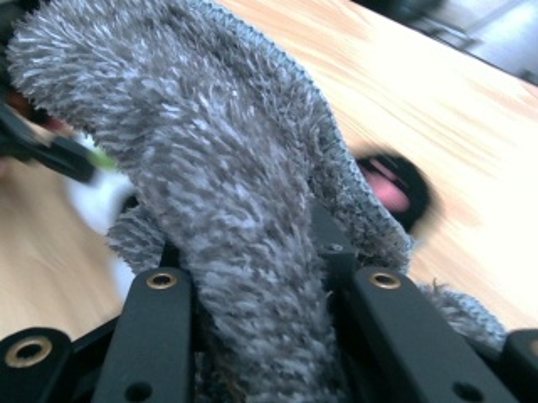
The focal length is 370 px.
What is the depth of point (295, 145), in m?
0.101
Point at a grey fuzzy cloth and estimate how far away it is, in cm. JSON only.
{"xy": [200, 106], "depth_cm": 8.9}
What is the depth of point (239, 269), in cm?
7.5
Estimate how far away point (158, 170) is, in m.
0.085
